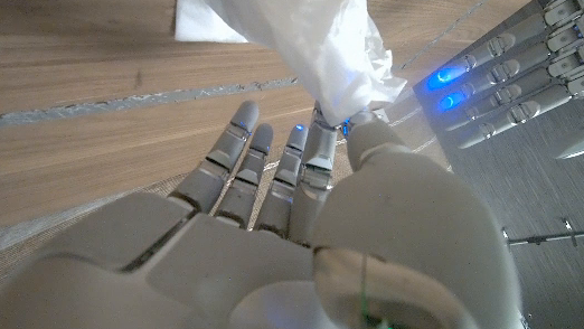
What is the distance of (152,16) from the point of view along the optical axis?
0.549ft

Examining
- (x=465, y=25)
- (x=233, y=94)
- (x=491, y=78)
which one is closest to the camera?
(x=491, y=78)

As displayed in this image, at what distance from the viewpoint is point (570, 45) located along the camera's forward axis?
0.219 meters

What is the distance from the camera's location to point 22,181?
263 mm

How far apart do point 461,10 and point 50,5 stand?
515 millimetres

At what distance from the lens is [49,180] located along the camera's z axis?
0.940ft

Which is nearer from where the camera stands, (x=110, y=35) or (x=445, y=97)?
(x=110, y=35)

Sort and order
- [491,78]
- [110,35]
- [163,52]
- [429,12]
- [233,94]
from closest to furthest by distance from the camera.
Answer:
[110,35], [163,52], [491,78], [233,94], [429,12]

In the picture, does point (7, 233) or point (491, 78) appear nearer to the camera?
point (491, 78)

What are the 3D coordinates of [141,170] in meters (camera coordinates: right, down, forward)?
(-0.231, 0.009, 0.381)

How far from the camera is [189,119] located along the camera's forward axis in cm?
31.0

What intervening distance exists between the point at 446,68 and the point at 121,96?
31.2 cm

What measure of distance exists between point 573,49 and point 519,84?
0.039 m

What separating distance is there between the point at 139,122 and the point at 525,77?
15.05 inches

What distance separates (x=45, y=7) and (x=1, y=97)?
0.081 metres

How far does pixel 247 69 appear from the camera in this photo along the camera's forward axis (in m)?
0.275

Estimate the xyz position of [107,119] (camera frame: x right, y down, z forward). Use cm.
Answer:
(-17.5, -4.0, 23.7)

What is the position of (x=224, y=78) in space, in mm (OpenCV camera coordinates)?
(-72, -84, 268)

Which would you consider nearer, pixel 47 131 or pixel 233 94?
pixel 47 131

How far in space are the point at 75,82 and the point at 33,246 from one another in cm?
31.7

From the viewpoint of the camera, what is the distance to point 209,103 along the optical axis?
301mm

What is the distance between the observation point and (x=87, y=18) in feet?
0.489

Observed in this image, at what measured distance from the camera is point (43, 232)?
361 millimetres
